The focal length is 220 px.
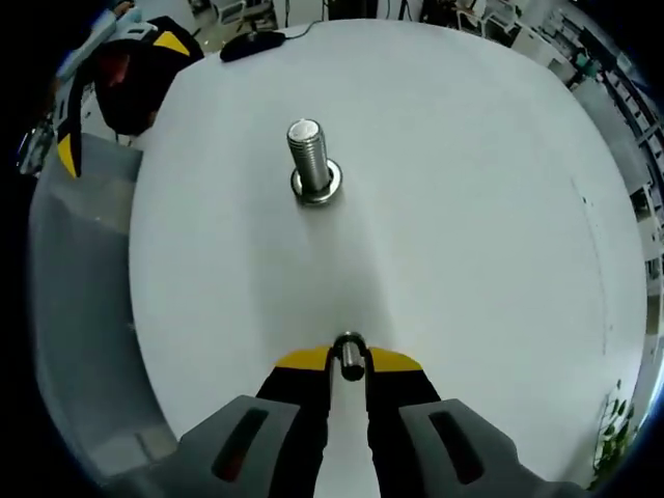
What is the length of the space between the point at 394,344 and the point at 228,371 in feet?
0.406

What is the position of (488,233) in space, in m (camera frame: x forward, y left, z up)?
(0.150, -0.122, 0.016)

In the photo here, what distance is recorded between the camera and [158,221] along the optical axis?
0.535 feet

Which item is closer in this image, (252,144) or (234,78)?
(252,144)

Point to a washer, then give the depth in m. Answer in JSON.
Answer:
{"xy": [316, 188], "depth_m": 0.139}

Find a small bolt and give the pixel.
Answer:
[351, 359]

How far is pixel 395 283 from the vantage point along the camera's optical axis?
0.475 feet

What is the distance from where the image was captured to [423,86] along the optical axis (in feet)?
0.622

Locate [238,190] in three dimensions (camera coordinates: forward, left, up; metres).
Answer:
(0.164, 0.084, 0.053)

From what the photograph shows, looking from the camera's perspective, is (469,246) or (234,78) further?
(234,78)

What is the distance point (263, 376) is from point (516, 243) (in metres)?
0.231

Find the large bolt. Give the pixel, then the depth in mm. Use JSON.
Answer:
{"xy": [308, 155], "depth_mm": 106}

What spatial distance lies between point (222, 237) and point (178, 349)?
106 mm

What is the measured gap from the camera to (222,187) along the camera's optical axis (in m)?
0.166

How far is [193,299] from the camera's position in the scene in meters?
0.146

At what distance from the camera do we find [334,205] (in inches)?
6.21

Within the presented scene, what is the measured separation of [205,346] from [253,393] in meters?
0.052

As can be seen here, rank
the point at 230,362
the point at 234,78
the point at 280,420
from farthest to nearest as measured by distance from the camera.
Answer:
the point at 234,78
the point at 230,362
the point at 280,420

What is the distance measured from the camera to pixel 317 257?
0.493 ft

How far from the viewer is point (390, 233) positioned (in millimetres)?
152
